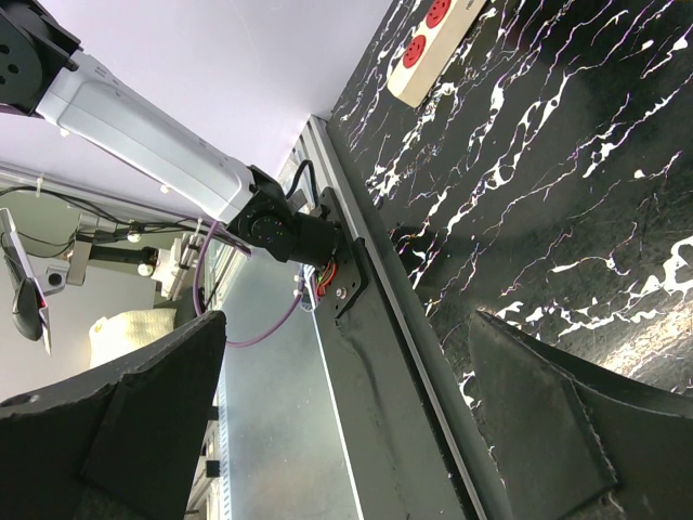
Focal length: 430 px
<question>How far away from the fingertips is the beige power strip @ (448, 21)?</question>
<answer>Close to 40.3 cm.</answer>
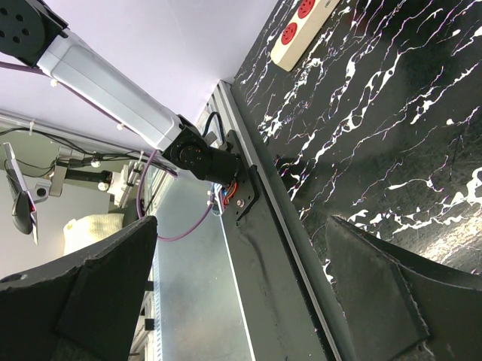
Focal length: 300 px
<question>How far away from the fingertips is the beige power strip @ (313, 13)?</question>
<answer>Close to 40.9 cm.</answer>
